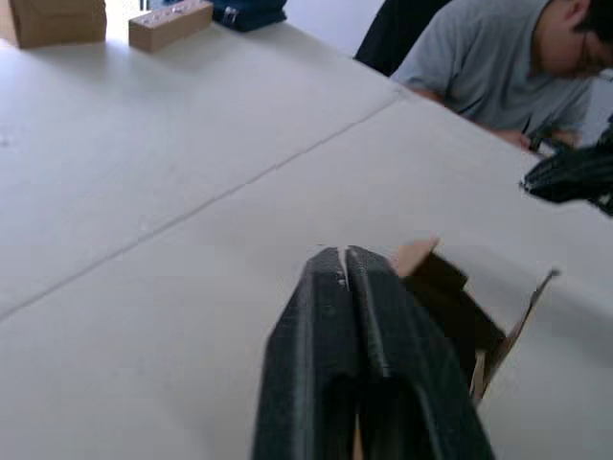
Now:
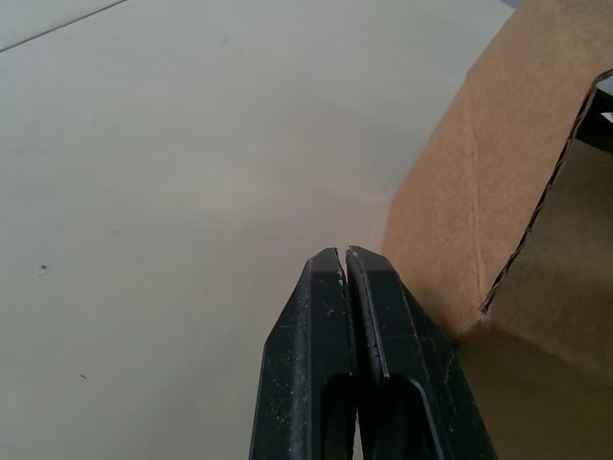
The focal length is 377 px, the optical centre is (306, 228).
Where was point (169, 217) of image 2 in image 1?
[241, 327]
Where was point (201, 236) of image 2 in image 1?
[254, 340]
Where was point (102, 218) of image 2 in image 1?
[209, 322]
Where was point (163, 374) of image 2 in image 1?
[221, 406]
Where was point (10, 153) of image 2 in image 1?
[175, 282]
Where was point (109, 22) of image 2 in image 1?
[233, 204]
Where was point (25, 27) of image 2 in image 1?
[192, 208]
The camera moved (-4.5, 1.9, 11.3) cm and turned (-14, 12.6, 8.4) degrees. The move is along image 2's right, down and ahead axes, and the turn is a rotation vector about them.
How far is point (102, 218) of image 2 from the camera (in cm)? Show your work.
Match in image 1: (209, 322)
Lens distortion: small
Without the rotation = (209, 322) rotated by (14, -12.6, -8.4) degrees = (128, 252)
Disparity in y = 252 - 218 = 34 px
Pixels from centre = 252 - 228 = 24 px
Depth = (focal length · move down - pixels from centre · move ahead) / disparity = (377 · 1.9 - 24 · 11.3) / 34 = (716.3 - 271.2) / 34 = 445.1 / 34 = 13.1 cm
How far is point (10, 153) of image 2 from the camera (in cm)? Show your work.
Match in image 1: (175, 282)
Lens distortion: too large to triangulate
Depth by eye ≈ 12.4 cm
